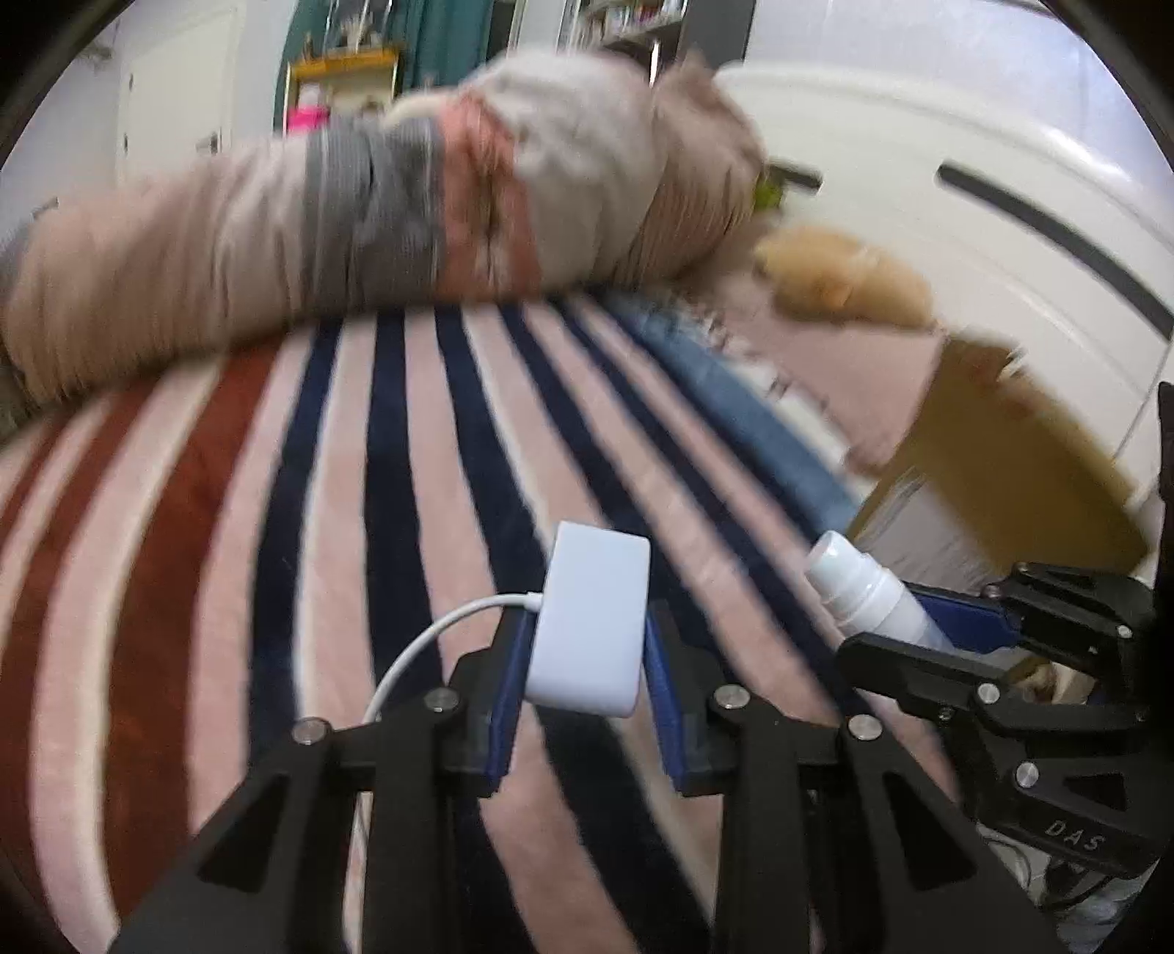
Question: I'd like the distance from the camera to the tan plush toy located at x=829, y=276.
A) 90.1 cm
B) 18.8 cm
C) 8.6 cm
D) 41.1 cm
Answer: D)

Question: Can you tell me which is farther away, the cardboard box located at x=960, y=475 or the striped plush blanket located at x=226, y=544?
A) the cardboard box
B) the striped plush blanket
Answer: B)

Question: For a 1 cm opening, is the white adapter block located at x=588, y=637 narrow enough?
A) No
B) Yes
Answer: A)

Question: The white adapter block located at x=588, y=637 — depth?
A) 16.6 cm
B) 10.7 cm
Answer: B)

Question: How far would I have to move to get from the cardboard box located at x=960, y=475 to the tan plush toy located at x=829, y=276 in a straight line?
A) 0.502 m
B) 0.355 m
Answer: B)

